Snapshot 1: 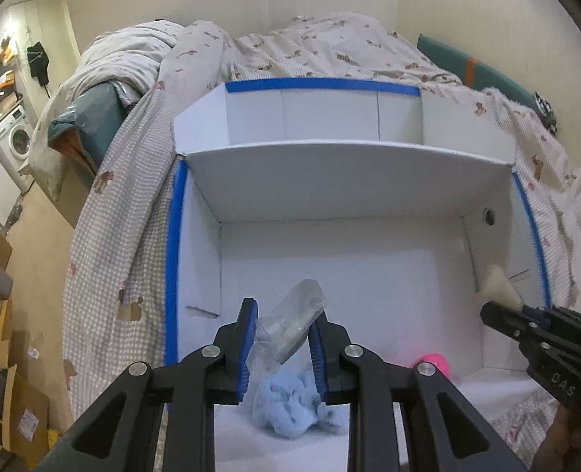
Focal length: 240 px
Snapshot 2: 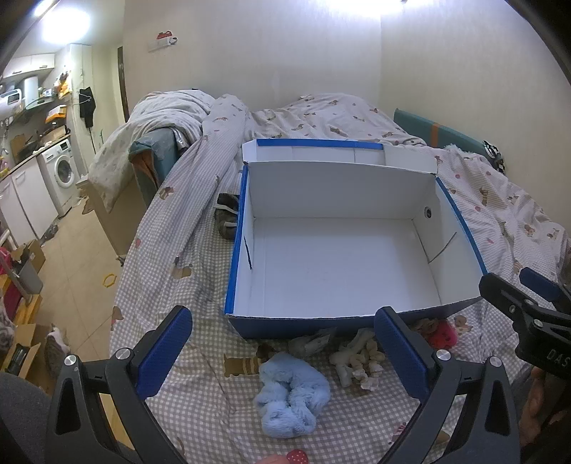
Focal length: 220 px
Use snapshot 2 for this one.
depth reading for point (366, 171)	32.0 cm.
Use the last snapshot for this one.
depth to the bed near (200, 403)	18.9 cm.
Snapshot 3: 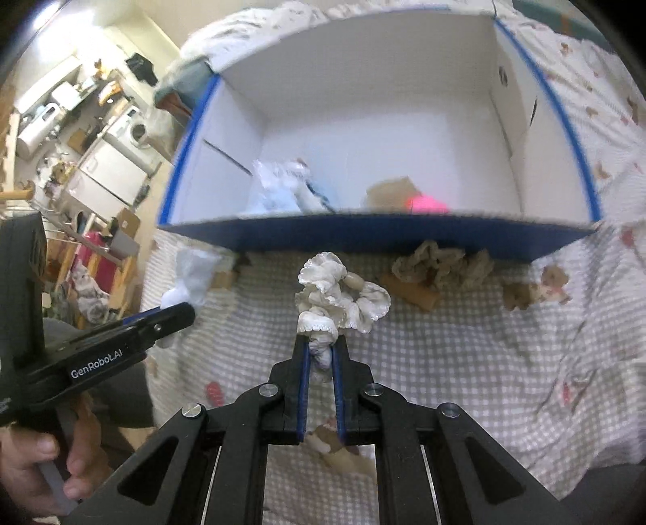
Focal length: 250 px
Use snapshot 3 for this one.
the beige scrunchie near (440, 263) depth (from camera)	17.3 cm.
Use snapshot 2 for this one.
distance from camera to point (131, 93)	109.9 cm.
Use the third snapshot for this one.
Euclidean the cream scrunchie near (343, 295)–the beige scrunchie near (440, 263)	9.2 cm.
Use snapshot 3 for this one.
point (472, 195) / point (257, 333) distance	24.3 cm.
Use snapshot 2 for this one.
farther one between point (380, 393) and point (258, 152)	Point (258, 152).
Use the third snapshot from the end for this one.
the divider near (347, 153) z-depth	18.0 cm.
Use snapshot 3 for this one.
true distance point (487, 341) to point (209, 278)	21.4 cm.
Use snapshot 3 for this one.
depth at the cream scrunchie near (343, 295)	13.0 cm.
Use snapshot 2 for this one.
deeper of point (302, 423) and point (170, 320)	Point (302, 423).
